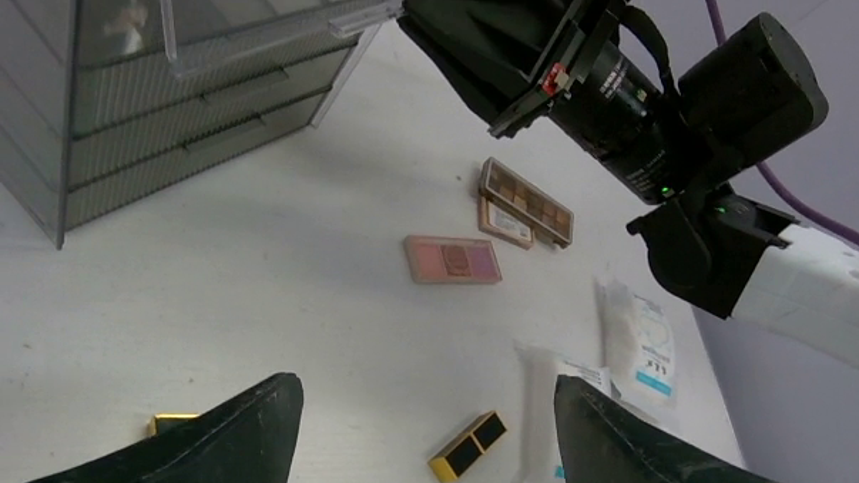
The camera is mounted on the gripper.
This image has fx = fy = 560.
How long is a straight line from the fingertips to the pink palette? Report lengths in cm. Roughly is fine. 40
